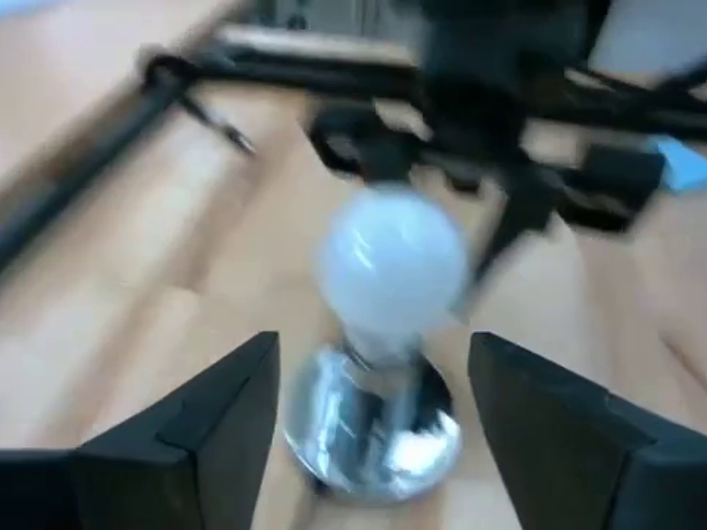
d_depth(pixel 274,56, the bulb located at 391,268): 43.0 cm
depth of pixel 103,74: 57.3 cm
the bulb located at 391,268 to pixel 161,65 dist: 51.6 cm
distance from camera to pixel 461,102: 24.0 cm
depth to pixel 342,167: 31.6 cm
